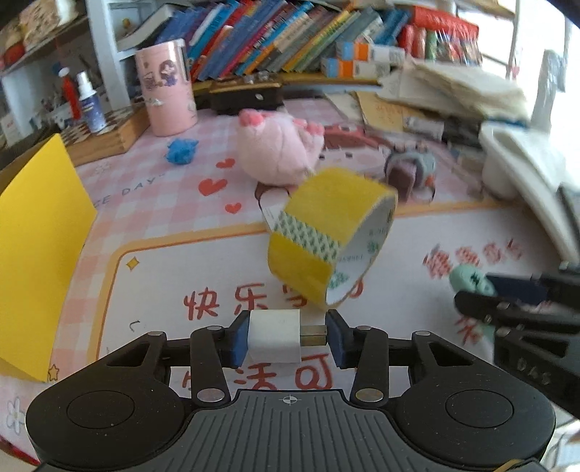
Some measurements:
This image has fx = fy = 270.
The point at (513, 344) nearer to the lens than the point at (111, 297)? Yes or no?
yes
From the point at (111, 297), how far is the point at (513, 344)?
11.0 inches
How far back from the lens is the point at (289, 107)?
17.5 inches
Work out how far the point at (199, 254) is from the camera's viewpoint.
8.9 inches
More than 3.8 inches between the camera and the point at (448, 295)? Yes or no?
yes
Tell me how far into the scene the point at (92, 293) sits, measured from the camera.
7.8 inches
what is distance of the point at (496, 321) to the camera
4.5 inches
